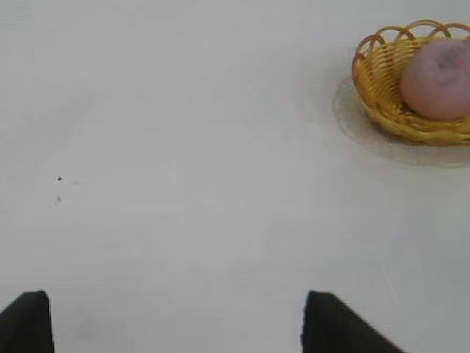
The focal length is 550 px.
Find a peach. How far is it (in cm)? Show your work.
Position in the image: (443, 77)
Edges: (444, 38), (444, 119)
Size in the image = 119 - 38 = 81 px
True size: about 5.7 cm
Depth = focal length * true size / size in the image = 550 * 5.7 / 81 = 38.7 cm
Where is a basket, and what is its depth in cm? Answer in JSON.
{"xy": [378, 85], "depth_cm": 40.8}
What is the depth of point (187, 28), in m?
0.484
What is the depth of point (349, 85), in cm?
43.7
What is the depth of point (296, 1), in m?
0.505
